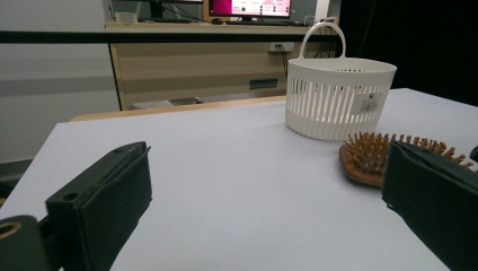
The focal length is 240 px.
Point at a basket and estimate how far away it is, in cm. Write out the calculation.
Pixel: (337, 87)
Opposite edges: (287, 68), (383, 102)
Span in the image = √((383 - 287)² + (102 - 68)²) = 102 px
Physical span ≈ 14.2 cm
Depth = focal length · physical span / span in the image = 240 · 14.2 / 102 = 33.4 cm
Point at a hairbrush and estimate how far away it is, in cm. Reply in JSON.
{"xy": [364, 151], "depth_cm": 26.6}
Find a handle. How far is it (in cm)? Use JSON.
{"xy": [320, 25], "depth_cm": 37.5}
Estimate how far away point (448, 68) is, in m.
1.241
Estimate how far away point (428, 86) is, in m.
1.329
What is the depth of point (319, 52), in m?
1.745
